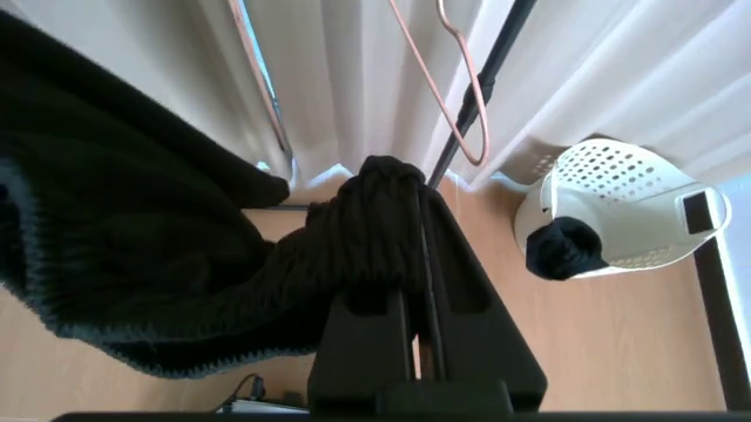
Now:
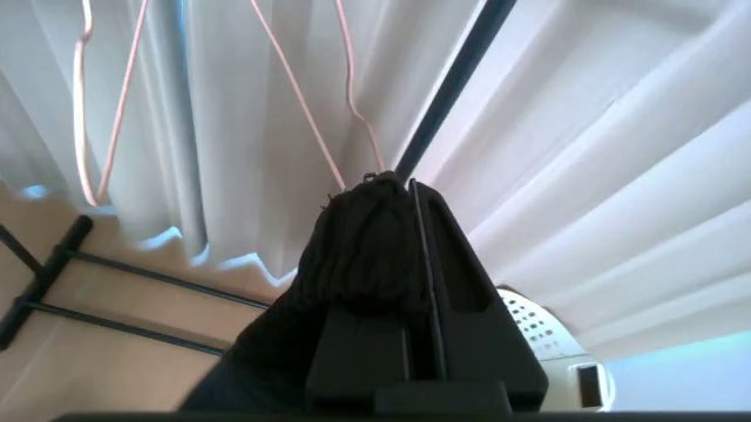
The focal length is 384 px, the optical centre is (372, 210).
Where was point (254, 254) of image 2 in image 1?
[338, 165]
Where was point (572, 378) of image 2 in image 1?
[680, 208]
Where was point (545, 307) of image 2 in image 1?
[643, 146]
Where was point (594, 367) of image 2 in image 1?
[702, 194]
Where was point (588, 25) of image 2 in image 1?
out of view
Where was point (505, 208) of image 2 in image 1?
[595, 53]
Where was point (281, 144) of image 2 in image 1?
[345, 53]
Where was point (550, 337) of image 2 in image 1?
[652, 174]
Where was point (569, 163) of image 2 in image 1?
out of view
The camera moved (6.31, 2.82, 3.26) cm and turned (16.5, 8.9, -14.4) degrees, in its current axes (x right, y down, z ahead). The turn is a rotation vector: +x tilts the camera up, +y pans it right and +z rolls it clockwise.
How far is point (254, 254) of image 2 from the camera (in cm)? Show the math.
In image 1: (338, 165)
Lens distortion: small
With the camera's turn undone = (338, 165) rotated by (-16.5, -8.9, 14.4) degrees = (275, 261)
Parallax in x = 275 - 254 = 21 px
Pixels from centre = 275 - 372 = -97 px
Depth = (focal length * move right - pixels from centre * move ahead) / parallax = (384 * 6.31 - (-97) * 3.26) / 21 = (2423.04 - (-316.22)) / 21 = 2739.26 / 21 = 130.4 cm
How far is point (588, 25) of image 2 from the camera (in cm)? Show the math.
In image 1: out of view, so can't triangulate
Depth by eye: about 48.8 cm
